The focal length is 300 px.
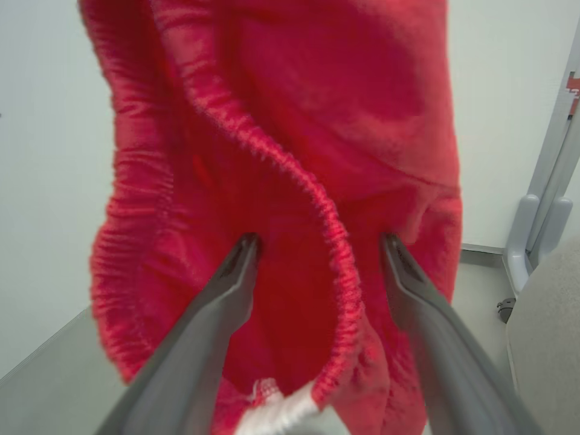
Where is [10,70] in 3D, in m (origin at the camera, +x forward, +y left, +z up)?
(0.513, 0.482, 0.253)

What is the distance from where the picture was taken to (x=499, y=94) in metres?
0.58

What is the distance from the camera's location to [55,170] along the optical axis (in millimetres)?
608

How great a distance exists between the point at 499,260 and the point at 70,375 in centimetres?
109.4

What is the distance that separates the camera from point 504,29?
525mm

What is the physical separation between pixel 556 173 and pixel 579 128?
0.10 metres

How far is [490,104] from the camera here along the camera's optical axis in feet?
1.94

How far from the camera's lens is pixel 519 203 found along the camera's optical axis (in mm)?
654

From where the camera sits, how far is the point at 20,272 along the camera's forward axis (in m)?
0.58

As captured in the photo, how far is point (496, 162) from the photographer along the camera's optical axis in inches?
25.18

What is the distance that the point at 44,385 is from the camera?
2.083 feet

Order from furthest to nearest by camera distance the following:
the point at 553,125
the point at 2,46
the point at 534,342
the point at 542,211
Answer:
1. the point at 542,211
2. the point at 553,125
3. the point at 2,46
4. the point at 534,342

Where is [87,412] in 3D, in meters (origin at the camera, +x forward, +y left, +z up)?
(0.575, 0.388, -0.375)

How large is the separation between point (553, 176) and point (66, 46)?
3.439ft

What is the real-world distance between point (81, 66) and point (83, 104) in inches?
3.00

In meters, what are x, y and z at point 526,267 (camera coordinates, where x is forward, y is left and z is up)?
(0.667, -0.565, -0.120)

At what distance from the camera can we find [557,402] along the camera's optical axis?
28.9 cm

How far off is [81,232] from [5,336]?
23.1cm

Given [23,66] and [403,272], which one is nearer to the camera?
[403,272]

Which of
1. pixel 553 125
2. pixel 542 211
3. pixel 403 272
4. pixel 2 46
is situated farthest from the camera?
pixel 542 211

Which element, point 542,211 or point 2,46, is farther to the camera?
point 542,211

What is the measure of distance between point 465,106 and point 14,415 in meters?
1.12

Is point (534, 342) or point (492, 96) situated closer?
point (534, 342)
